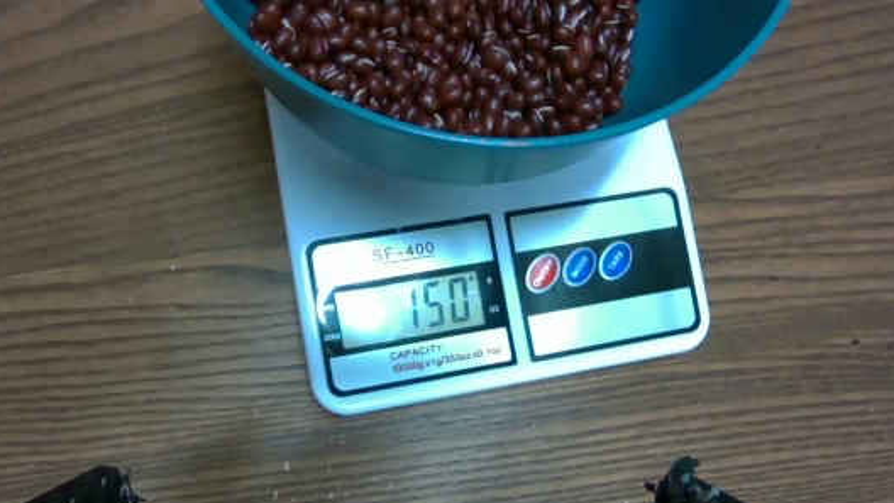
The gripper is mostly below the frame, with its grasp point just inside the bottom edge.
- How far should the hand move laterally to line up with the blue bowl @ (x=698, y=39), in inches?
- right: 3.4 inches
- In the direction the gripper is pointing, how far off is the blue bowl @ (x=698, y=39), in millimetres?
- 106 millimetres
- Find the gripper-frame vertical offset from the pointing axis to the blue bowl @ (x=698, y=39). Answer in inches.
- up: 2.8 inches
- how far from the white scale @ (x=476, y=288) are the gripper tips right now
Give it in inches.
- 4.6 inches
